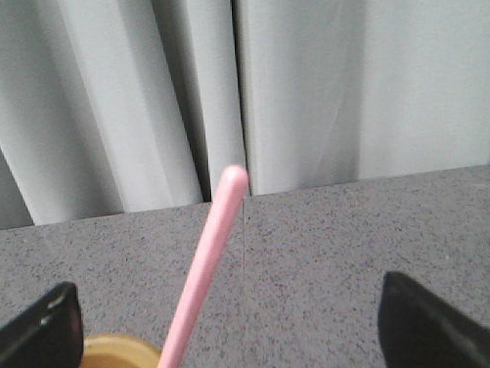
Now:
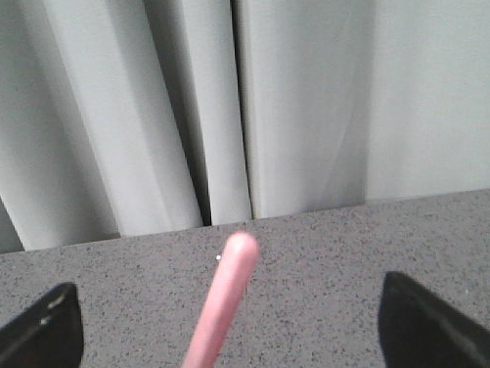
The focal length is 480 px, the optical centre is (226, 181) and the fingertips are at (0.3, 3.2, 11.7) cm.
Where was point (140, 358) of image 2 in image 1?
[145, 318]
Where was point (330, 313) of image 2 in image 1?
[320, 277]
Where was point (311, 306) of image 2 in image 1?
[303, 272]
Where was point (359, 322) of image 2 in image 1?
[347, 285]
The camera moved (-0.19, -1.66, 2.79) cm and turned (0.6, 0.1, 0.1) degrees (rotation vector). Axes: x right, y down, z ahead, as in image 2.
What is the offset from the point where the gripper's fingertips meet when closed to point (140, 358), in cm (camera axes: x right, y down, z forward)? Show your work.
Same point in image 1: (145, 318)
Lens distortion: small
With the camera's turn undone = (145, 318) rotated by (-0.6, -0.1, -0.1) degrees = (144, 324)
Parallax in y = 324 - 358 = -34 px
Pixels from centre = 324 - 181 = 143 px
Depth = (focal length × move down - pixels from centre × move ahead) / parallax = (480 × (-1.66) - 143 × 2.79) / (-34) = (-796.8 - 398.97) / (-34) = -1195.77 / (-34) = 35.2 cm
Right of the camera = (x - centre x) × depth / focal length = (140 - 226) × 35.2 / 480 = -6.3 cm
Down from the camera = (y - centre y) × depth / focal length = (358 - 181) × 35.2 / 480 = 13.0 cm
Offset = (right, down, depth) - fingertips = (-6.3, 13.0, 35.2) - (0.3, 3.2, 11.7) = (-6.6, 9.8, 23.5) cm
Between the fingers? no
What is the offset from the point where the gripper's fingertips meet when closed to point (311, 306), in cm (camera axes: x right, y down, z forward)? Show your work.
Same point in image 1: (303, 272)
Lens distortion: small
With the camera's turn undone = (303, 272) rotated by (-0.6, -0.1, -0.1) degrees = (302, 277)
Parallax in y = 277 - 306 = -29 px
Pixels from centre = 277 - 181 = 96 px
Depth = (focal length × move down - pixels from centre × move ahead) / parallax = (480 × (-1.66) - 96 × 2.79) / (-29) = (-796.8 - 267.84) / (-29) = -1064.64 / (-29) = 36.7 cm
Right of the camera = (x - centre x) × depth / focal length = (311 - 226) × 36.7 / 480 = 6.5 cm
Down from the camera = (y - centre y) × depth / focal length = (306 - 181) × 36.7 / 480 = 9.6 cm
Offset = (right, down, depth) - fingertips = (6.5, 9.6, 36.7) - (0.3, 3.2, 11.7) = (6.2, 6.4, 25.0) cm
Between the fingers? no
